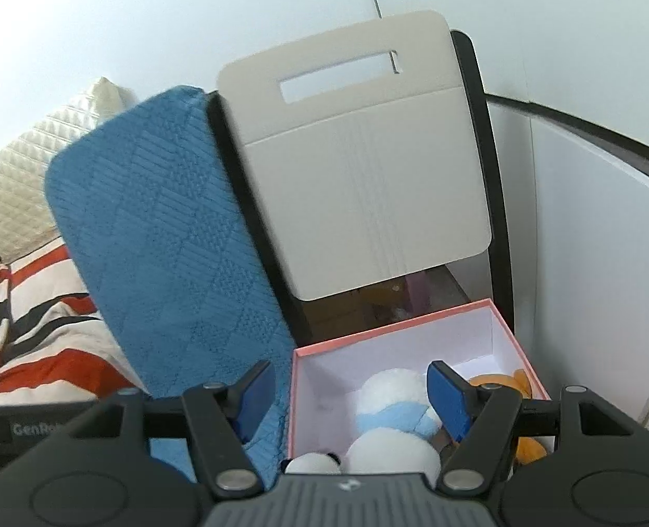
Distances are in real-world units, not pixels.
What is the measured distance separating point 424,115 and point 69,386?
742 millimetres

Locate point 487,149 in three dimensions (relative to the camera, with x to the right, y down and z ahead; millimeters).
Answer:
(210, -150, 452)

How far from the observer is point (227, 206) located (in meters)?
0.50

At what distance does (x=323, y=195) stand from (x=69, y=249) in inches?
17.91

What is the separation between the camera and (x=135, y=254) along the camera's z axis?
55.9 cm

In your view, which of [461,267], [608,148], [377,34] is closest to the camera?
[608,148]

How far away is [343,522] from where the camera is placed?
4.6 cm

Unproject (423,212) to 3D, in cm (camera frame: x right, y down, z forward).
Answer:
(13.1, -6.8, 49.1)

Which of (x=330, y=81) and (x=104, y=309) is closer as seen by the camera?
(x=330, y=81)

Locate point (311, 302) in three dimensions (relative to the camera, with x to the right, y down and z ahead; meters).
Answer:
(-0.021, 0.062, 0.603)

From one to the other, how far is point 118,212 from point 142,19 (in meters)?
0.82

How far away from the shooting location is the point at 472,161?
0.46 meters

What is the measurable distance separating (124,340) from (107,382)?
0.11 m

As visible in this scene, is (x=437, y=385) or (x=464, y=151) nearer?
(x=437, y=385)

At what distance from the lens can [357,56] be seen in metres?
0.41

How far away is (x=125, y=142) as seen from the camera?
481 millimetres

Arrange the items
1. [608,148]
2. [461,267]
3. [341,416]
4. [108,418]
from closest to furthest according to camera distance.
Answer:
[108,418], [608,148], [341,416], [461,267]

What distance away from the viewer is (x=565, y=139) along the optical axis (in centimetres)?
40.1

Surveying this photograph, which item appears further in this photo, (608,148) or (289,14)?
(289,14)

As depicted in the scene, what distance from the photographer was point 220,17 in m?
0.96

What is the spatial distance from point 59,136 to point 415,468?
4.070ft

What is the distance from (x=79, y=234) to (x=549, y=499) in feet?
2.23

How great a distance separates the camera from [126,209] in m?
0.53
